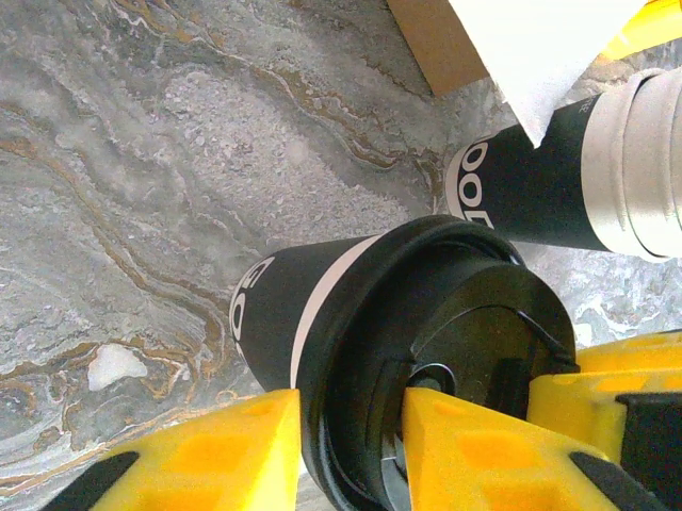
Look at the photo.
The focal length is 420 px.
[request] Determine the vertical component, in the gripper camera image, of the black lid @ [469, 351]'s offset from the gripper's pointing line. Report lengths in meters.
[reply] 0.006 m up.
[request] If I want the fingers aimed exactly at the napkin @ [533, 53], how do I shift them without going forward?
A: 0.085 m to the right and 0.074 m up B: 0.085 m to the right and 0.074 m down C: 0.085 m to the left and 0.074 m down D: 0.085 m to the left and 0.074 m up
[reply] A
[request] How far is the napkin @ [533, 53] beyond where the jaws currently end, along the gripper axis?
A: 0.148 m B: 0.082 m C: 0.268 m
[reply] A
